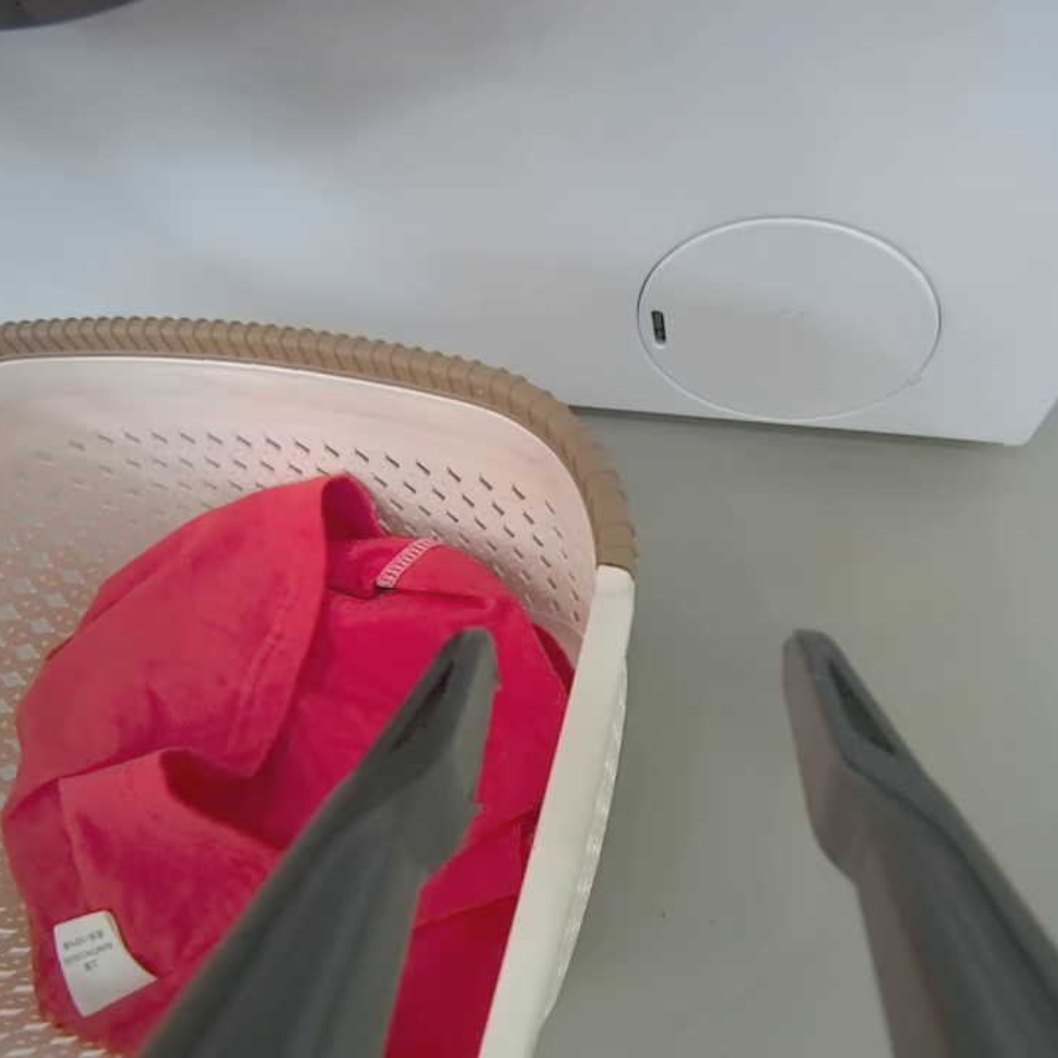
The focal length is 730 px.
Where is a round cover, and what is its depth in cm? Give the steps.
Pixel: (789, 315)
Edge pixels: (637, 320), (939, 320)
Apparent span = 939 − 637 = 302 px
Physical span ≈ 13.3 cm
Distance from the camera = focal length × physical span ÷ apparent span = 730 × 13.3 ÷ 302 = 32.1 cm
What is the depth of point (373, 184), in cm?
28.0
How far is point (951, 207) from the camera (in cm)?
26.1
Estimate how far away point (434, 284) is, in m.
0.329
